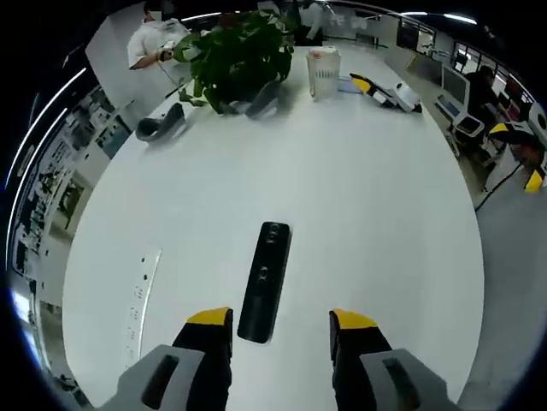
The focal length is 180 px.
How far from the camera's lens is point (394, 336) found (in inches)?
6.19

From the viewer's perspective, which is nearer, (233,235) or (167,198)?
(233,235)

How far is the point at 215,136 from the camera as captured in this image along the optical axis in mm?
363

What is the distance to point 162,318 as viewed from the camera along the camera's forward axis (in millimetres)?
197

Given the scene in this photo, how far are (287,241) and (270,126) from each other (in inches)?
10.27

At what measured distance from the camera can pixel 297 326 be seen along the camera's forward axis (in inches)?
7.21

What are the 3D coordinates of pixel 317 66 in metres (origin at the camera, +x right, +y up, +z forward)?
(0.079, 0.355, 0.301)

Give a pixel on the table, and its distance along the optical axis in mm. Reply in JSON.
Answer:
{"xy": [368, 215], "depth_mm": 234}

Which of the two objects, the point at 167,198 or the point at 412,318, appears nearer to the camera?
the point at 412,318

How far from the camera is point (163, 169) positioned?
0.343m

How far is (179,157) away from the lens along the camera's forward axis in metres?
0.352

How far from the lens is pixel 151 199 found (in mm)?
304

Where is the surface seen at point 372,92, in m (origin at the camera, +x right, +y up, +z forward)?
(0.220, 0.315, 0.324)

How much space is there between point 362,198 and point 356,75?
14.20 inches

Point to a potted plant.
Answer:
(234,50)

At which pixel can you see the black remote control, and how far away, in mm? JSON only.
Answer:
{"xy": [264, 281], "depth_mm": 203}

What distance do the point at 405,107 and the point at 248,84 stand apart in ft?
1.335

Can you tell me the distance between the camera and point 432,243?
19.9 cm

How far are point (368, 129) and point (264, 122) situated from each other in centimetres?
22.8

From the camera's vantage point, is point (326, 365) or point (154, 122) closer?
point (326, 365)
